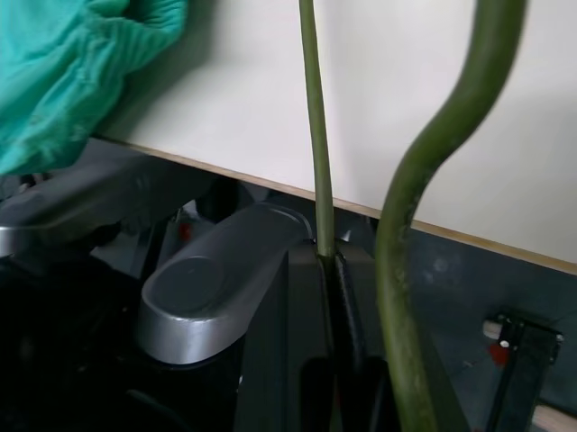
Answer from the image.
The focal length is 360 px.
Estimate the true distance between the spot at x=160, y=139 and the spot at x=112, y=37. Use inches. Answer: about 1.6 in
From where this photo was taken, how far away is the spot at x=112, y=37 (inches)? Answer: about 5.2 in
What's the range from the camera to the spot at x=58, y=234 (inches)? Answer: about 14.2 in
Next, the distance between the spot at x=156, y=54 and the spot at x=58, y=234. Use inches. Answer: about 11.6 in
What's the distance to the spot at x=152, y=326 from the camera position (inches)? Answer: about 9.7 in
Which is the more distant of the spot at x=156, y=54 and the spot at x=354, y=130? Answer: the spot at x=156, y=54
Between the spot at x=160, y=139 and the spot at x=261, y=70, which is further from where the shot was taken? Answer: the spot at x=160, y=139
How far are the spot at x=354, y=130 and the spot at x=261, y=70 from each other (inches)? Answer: about 1.7 in
